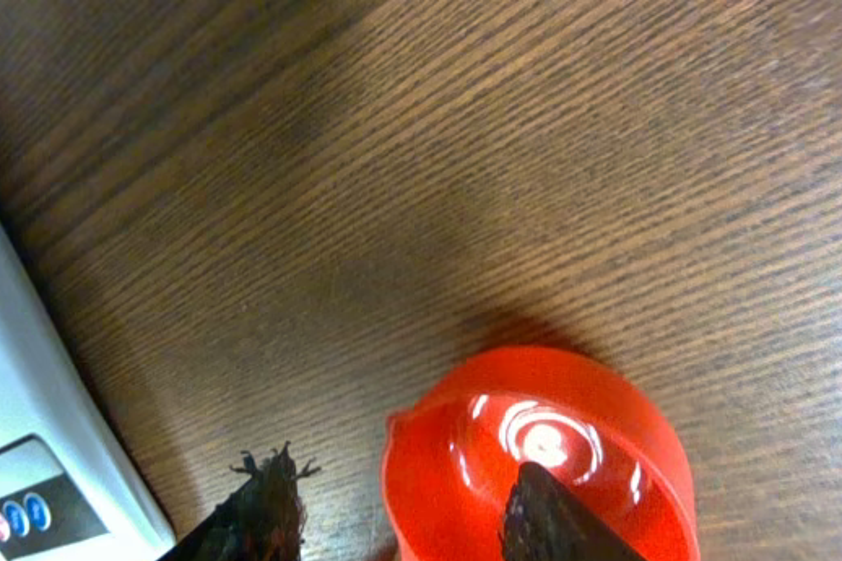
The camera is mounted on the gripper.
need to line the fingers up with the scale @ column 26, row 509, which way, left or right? left
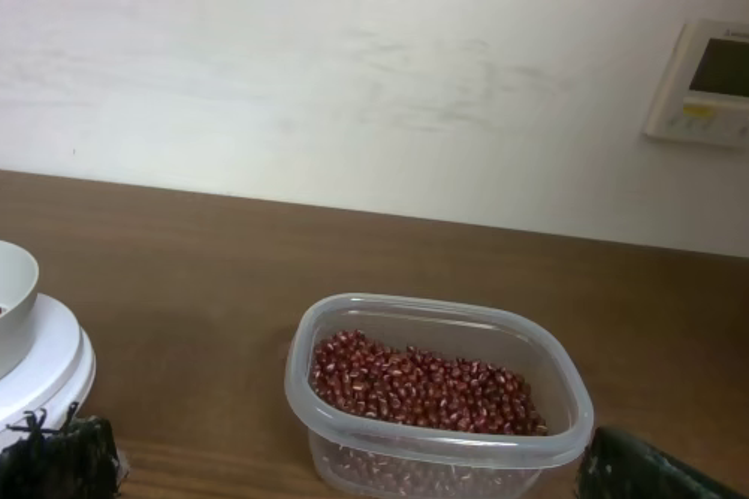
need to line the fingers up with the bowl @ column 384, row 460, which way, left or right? right
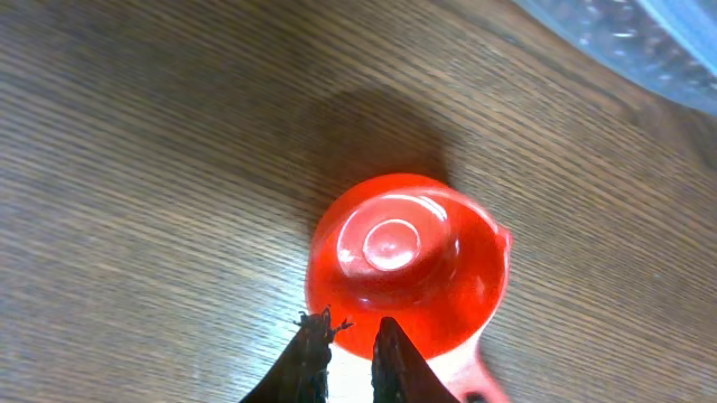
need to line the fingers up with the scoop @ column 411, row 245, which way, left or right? right
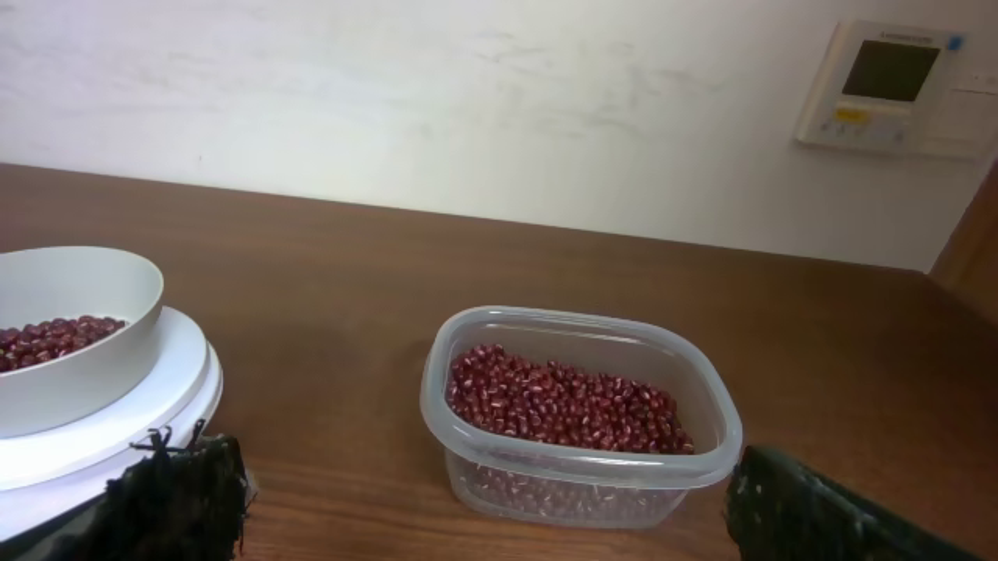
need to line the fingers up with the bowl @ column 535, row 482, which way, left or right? right
